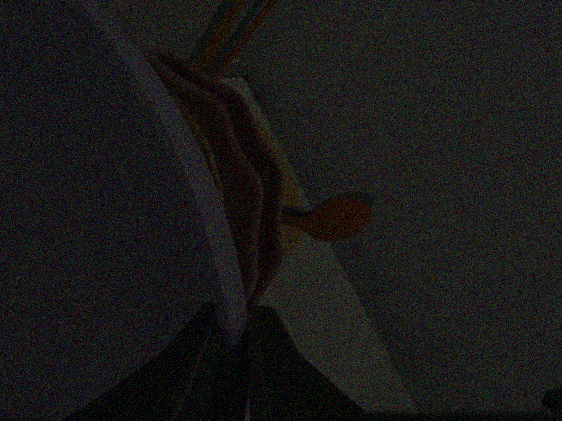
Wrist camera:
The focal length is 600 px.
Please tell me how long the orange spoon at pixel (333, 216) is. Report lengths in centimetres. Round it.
6 cm
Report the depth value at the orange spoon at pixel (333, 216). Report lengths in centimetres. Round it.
39 cm
